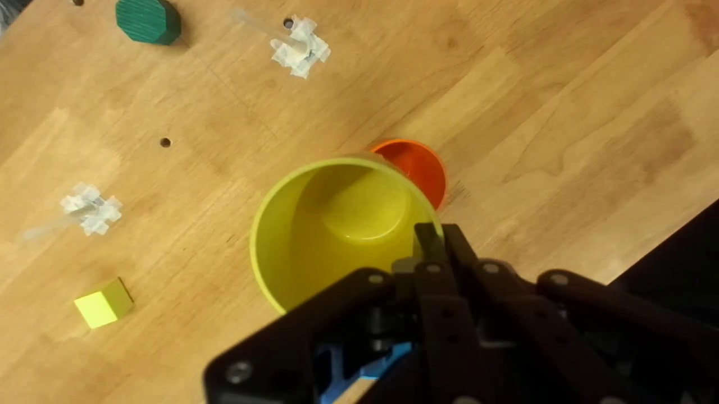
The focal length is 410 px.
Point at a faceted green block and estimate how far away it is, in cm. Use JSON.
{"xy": [146, 21], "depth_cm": 32.3}
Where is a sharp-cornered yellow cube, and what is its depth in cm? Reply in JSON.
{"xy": [104, 304], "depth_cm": 40.0}
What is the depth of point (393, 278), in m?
0.122
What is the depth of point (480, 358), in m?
0.081
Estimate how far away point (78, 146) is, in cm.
38.3
